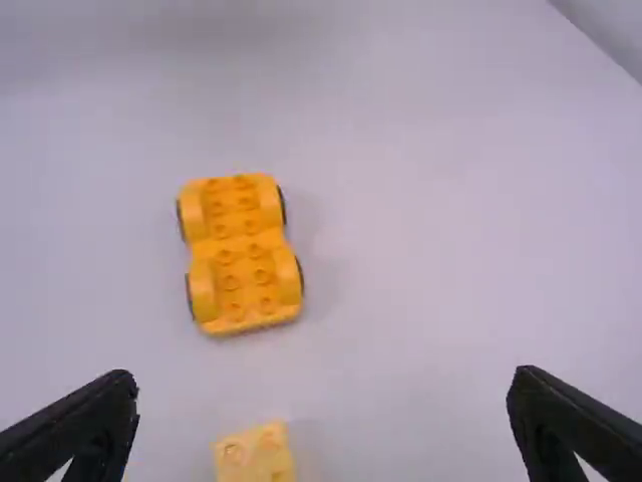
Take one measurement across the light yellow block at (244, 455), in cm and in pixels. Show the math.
Physical span ≈ 3.2 cm
Endpoints: (213, 460), (289, 450)
Span in the image = √((289 − 213)² + (460 − 450)²) = 77 px
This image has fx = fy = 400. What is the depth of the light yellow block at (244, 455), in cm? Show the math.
Depth = focal length × physical span / span in the image = 400 × 3.2 / 77 = 16.6 cm
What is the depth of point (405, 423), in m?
0.205
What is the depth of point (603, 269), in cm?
26.9
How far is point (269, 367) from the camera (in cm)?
21.0
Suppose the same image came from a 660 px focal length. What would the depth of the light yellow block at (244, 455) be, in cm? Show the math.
Depth = focal length × physical span / span in the image = 660 × 3.2 / 77 = 27.4 cm
